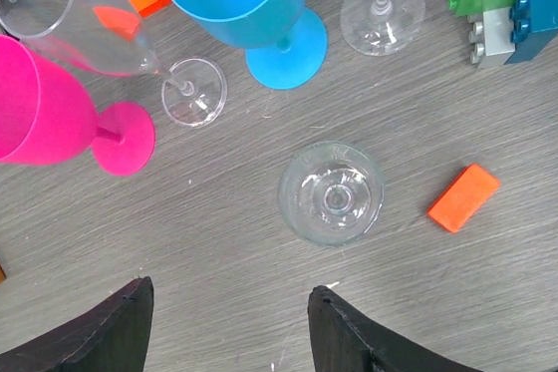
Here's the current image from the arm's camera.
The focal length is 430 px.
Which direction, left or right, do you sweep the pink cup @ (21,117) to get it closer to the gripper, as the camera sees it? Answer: Right.
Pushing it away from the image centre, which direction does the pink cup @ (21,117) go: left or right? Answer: Left.
